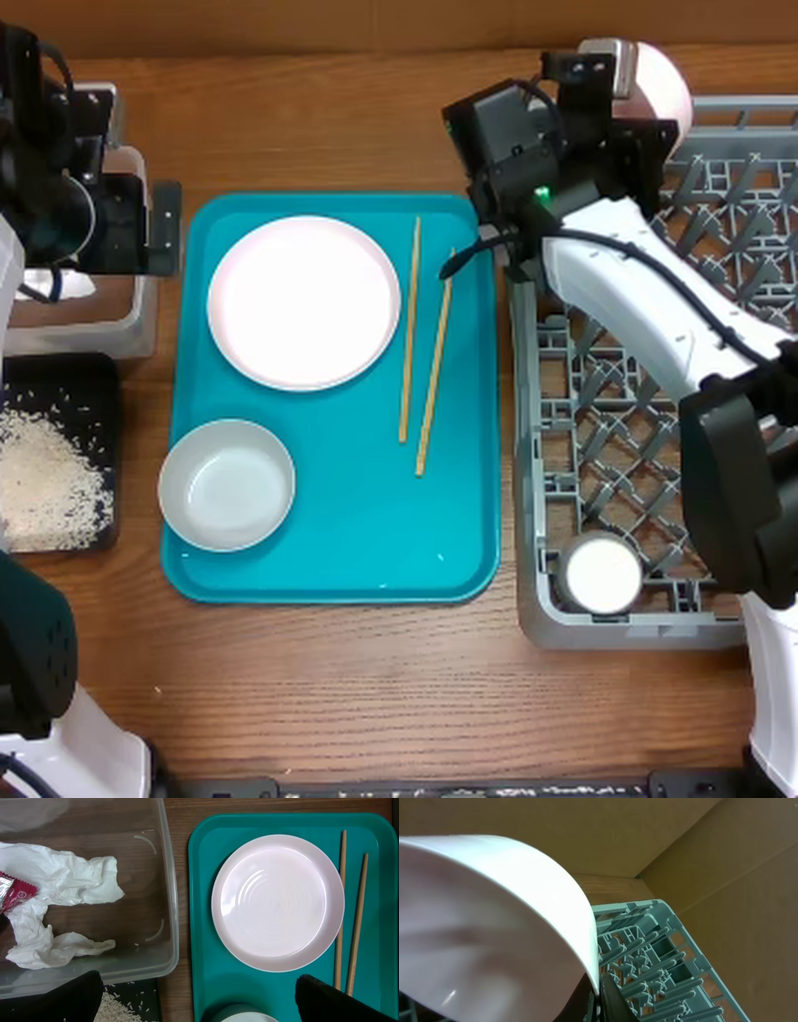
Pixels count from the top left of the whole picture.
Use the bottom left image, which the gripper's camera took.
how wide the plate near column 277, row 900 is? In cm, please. 19.0
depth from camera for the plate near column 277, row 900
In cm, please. 29.1
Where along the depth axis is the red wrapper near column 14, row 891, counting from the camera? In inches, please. 8.8
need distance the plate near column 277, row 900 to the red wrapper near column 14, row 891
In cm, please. 32.6
